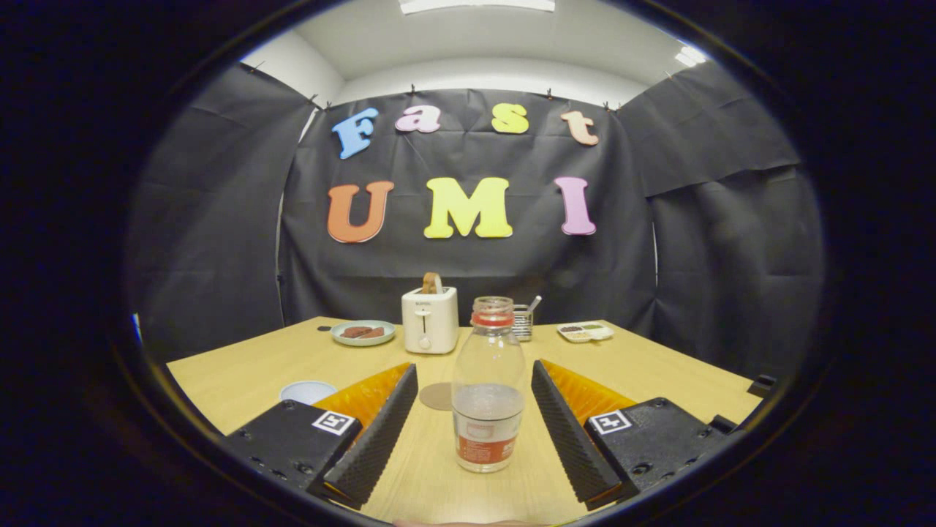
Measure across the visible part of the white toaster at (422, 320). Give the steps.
Real size ≈ 13.1 cm
Edges: (402, 322), (457, 319)
Size in the image = √((457 − 402)² + (322 − 319)²) = 55 px
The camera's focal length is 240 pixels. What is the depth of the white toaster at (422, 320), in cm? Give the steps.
Distance = focal length × real size ÷ size in the image = 240 × 13.1 ÷ 55 = 57.2 cm
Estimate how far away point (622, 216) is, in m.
0.904
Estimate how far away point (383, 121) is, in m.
0.949
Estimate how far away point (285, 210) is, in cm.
87.4
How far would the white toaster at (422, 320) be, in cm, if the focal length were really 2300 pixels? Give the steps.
Distance = focal length × real size ÷ size in the image = 2300 × 13.1 ÷ 55 = 547.8 cm
